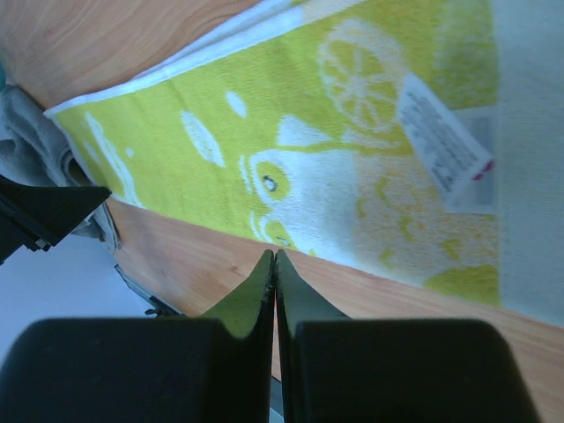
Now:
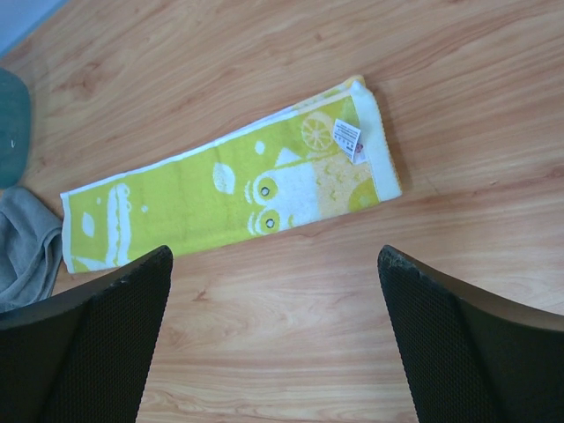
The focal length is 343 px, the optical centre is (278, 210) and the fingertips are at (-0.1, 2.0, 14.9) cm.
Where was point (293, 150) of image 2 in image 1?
[309, 120]
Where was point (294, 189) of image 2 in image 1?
[319, 197]
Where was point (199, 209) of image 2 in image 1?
[189, 175]
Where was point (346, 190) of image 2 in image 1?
[419, 268]
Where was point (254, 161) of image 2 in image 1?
[237, 125]
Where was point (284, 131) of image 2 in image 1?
[277, 72]
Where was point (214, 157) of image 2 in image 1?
[175, 100]
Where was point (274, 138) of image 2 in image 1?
[259, 90]
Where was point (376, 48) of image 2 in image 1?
out of view
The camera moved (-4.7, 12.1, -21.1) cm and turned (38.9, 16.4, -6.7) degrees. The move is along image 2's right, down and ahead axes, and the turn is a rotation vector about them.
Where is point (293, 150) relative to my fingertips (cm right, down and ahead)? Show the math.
In image 1: (309, 120)
Lens distortion: small
Corrected for the turn = (309, 120) rotated by (-38.9, -16.4, 6.7) degrees = (201, 364)
Disparity in y = 364 − 150 = 214 px
Pixels from centre = 364 − 210 = 154 px
Depth = (focal length × move down − pixels from centre × move ahead) / disparity = (343 × 12.1 − 154 × (-21.1)) / 214 = (4150.3 − (-3249.4)) / 214 = 7399.7 / 214 = 34.6 cm
Right of the camera = (x − centre x) × depth / focal length = (293 − 278) × 34.6 / 343 = 1.5 cm
Down from the camera = (y − centre y) × depth / focal length = (150 − 210) × 34.6 / 343 = -6.1 cm
Offset = (right, down, depth) − fingertips = (1.5, -6.1, 34.6) − (-0.1, 2.0, 14.9) = (1.6, -8.1, 19.7) cm
Between the fingers? no
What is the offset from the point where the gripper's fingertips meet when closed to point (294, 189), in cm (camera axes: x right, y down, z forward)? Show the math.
In image 1: (319, 197)
Lens distortion: small
Corrected for the turn = (319, 197) rotated by (-38.9, -16.4, 6.7) degrees = (198, 468)
Disparity in y = 468 − 189 = 279 px
Pixels from centre = 468 − 210 = 258 px
Depth = (focal length × move down − pixels from centre × move ahead) / disparity = (343 × 12.1 − 258 × (-21.1)) / 279 = (4150.3 − (-5443.8)) / 279 = 9594.1 / 279 = 34.4 cm
Right of the camera = (x − centre x) × depth / focal length = (294 − 278) × 34.4 / 343 = 1.6 cm
Down from the camera = (y − centre y) × depth / focal length = (189 − 210) × 34.4 / 343 = -2.1 cm
Offset = (right, down, depth) − fingertips = (1.6, -2.1, 34.4) − (-0.1, 2.0, 14.9) = (1.7, -4.1, 19.5) cm
Between the fingers? no
